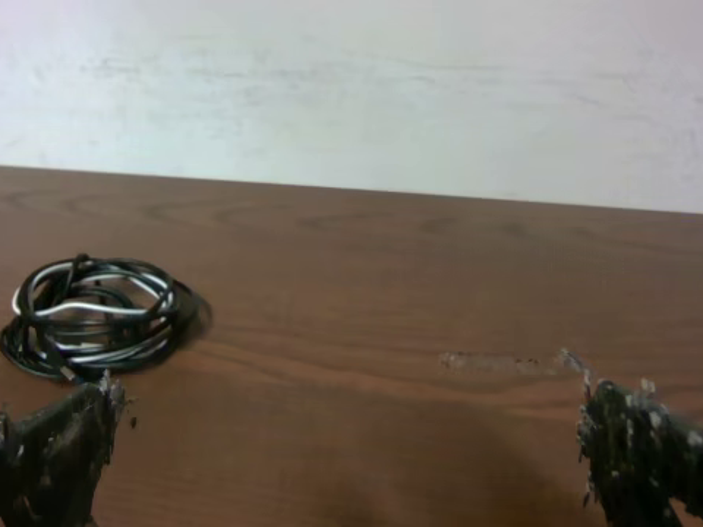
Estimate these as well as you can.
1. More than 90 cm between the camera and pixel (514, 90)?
no
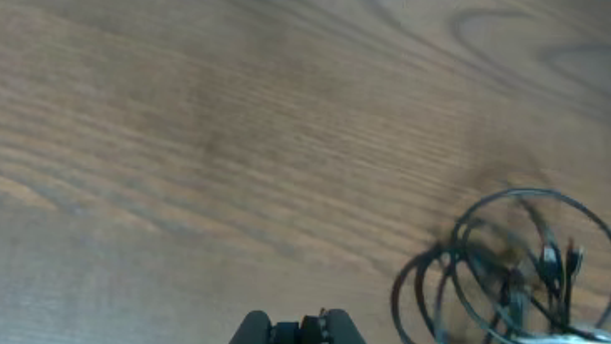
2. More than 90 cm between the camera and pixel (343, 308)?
no
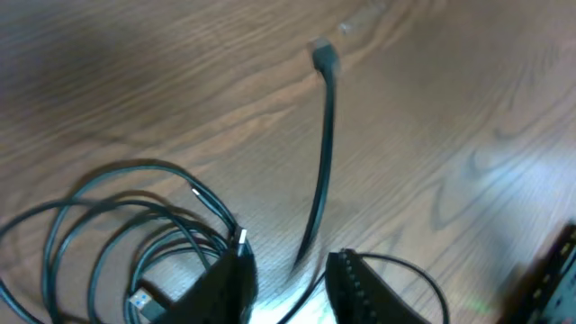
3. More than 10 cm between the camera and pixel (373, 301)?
no
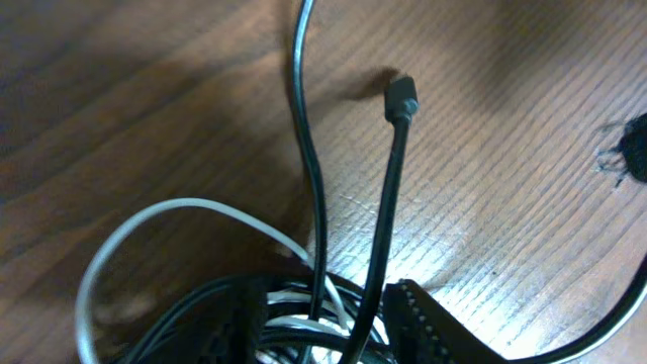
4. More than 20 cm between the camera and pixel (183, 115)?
no
